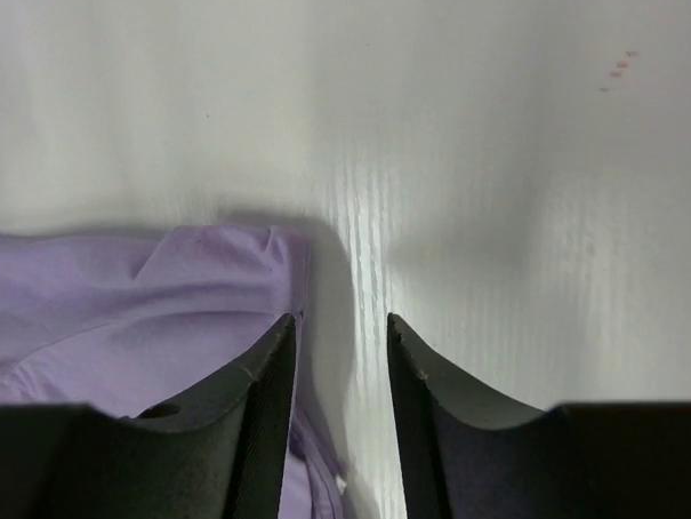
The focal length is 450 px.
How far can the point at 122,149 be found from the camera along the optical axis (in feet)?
0.734

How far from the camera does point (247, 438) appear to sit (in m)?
0.076

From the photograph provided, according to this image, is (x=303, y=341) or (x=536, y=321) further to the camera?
(x=303, y=341)

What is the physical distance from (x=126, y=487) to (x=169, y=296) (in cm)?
18.8

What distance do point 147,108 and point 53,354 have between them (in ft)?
0.508

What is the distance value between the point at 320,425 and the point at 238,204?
11.4 centimetres

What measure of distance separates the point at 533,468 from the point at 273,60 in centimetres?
18.2

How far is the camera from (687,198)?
14.4 centimetres

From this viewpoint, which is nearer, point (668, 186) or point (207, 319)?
point (668, 186)

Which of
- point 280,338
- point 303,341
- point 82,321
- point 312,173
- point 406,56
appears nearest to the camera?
point 280,338

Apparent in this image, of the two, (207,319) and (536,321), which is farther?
(207,319)

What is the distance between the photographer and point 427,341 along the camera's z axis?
0.619 ft

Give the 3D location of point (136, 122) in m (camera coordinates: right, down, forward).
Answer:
(-0.102, -0.067, 0.217)

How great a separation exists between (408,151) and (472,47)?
0.042 meters

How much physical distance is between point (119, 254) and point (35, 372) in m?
0.108

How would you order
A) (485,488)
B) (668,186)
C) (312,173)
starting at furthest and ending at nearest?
(312,173) → (668,186) → (485,488)

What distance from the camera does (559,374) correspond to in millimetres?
172

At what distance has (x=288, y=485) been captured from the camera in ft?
0.726

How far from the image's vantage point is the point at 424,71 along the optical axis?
0.165 meters

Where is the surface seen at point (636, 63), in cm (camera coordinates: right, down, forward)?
(9.3, -6.2, 14.1)

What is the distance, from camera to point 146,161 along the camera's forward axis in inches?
8.68

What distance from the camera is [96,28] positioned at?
21.3 centimetres

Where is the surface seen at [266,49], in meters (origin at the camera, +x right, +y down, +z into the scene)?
(-0.033, -0.087, 0.185)
